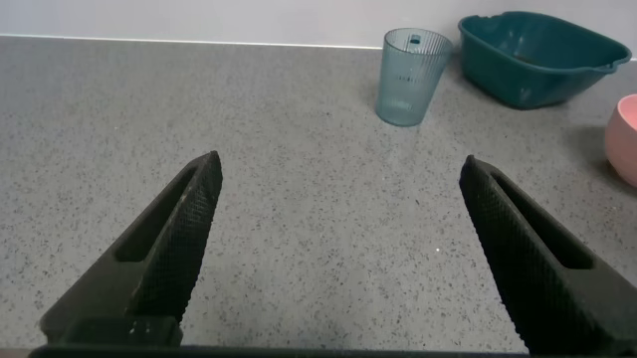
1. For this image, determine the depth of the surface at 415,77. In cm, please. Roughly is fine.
about 39 centimetres
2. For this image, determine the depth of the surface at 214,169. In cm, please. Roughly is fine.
about 11 centimetres
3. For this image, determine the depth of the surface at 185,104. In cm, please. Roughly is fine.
about 47 centimetres
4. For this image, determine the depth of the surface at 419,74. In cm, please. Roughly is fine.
about 39 centimetres
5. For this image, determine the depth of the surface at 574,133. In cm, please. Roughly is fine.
about 45 centimetres
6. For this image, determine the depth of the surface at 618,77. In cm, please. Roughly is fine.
about 58 centimetres
